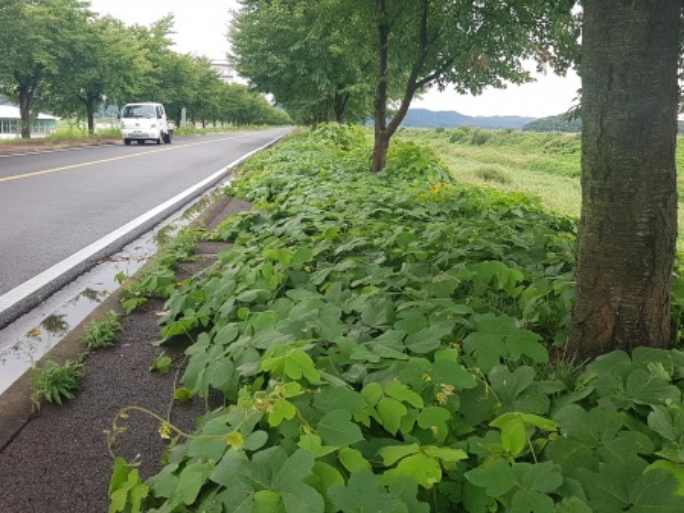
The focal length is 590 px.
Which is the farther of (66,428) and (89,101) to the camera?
(89,101)

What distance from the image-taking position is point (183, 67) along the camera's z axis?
42.7 metres

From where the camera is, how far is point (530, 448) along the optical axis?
1579 millimetres

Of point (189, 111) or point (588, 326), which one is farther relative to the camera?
point (189, 111)

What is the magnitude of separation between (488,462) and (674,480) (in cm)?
41

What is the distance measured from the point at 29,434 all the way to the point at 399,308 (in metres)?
1.52

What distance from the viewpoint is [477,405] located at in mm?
1838

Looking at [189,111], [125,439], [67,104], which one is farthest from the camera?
[189,111]

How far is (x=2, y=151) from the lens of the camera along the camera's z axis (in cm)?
1661

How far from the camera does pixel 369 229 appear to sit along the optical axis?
424cm

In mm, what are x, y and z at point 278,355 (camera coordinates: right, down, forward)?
(-206, 319, 1882)

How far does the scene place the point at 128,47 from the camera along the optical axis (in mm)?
31435

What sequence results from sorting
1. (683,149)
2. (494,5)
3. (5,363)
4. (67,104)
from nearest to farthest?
1. (5,363)
2. (494,5)
3. (683,149)
4. (67,104)

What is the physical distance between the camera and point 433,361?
6.88ft

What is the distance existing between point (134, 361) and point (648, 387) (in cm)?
219

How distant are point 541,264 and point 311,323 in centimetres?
163

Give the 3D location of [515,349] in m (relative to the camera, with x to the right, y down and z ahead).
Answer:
(0.59, 0.32, 2.02)

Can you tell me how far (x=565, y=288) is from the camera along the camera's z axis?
269 cm

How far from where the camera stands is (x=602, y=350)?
226cm

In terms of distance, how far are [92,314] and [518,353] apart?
250cm

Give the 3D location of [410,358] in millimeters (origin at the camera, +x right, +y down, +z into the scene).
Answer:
(229, 342, 1972)

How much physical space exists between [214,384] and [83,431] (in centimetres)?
61
